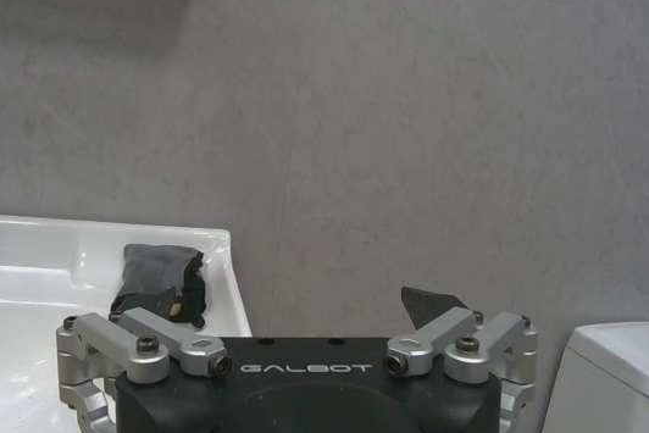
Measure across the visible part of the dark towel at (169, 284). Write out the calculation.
Real size ≈ 10.0 cm
Edge pixels: (124, 279), (204, 288)
Size in pixels = √((204 - 124)² + (288 - 279)²) = 81 px
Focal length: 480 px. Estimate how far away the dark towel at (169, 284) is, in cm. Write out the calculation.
Depth = focal length · real size / size in pixels = 480 · 10.0 / 81 = 59.3 cm
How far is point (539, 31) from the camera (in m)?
0.768
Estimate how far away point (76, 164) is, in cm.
68.4
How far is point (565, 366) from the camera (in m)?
0.896
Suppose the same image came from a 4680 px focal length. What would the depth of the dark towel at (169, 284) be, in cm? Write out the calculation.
Depth = focal length · real size / size in pixels = 4680 · 10.0 / 81 = 577.8 cm
